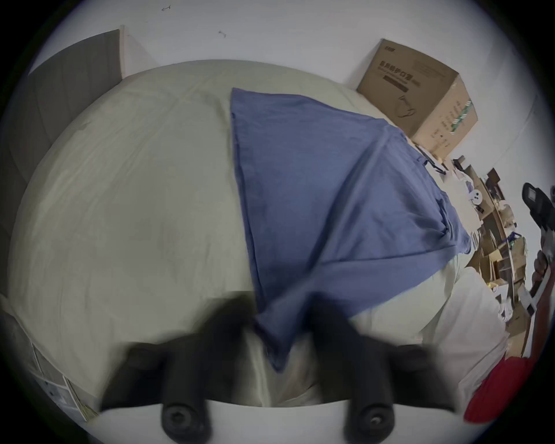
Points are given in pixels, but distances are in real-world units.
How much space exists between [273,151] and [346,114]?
0.333 metres

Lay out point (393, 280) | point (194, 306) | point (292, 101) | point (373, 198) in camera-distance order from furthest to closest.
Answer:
point (292, 101) > point (373, 198) > point (393, 280) > point (194, 306)

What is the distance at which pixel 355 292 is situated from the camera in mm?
139

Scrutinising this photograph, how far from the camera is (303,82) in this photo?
1.541 feet

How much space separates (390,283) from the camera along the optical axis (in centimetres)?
15.1

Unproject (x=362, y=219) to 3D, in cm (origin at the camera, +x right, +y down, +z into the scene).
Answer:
(9.9, -0.4, 17.8)

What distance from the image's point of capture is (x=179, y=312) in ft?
0.312

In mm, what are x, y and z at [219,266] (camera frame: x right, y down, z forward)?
(-46, 34, 121)

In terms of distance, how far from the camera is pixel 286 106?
28.6 centimetres

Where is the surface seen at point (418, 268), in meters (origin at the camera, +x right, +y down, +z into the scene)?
(0.195, 0.063, 0.166)

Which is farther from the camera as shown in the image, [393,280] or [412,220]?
[412,220]

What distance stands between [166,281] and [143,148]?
0.181m

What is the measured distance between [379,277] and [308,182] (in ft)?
0.440

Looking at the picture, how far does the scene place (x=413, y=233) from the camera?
19.6 centimetres

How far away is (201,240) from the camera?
0.126 meters

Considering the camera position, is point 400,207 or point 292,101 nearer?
point 400,207

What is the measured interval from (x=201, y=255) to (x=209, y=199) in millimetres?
54

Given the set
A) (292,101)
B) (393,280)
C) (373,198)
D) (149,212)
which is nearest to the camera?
(149,212)

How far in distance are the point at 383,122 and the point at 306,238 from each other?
0.540 metres

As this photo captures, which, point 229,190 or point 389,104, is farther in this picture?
point 389,104

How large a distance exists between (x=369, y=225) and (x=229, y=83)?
45.4cm

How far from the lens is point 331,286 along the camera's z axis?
0.439ft

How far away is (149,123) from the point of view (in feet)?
0.595
